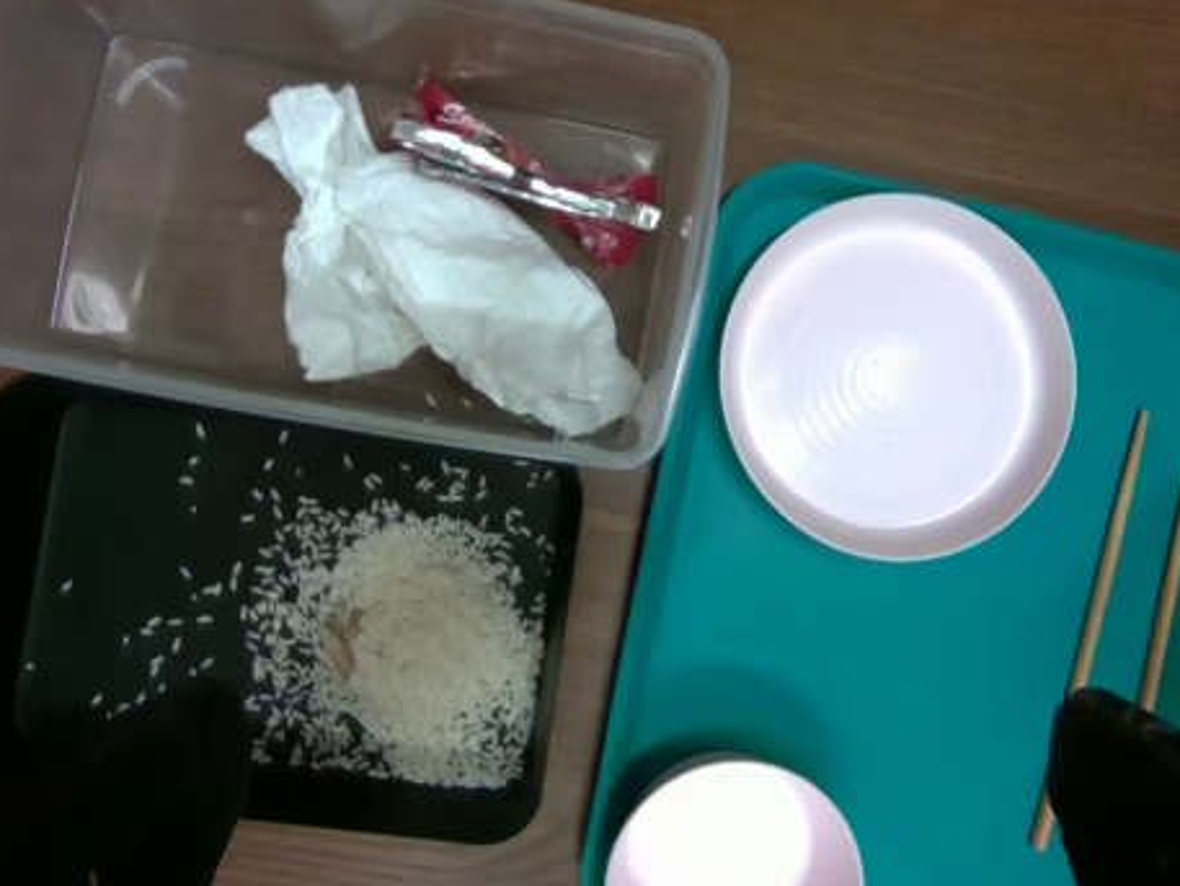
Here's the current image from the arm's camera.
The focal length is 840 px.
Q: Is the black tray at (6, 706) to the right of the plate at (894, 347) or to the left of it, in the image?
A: left
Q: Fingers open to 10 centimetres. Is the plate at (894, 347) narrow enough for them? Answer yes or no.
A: no
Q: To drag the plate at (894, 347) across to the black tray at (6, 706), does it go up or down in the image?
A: down
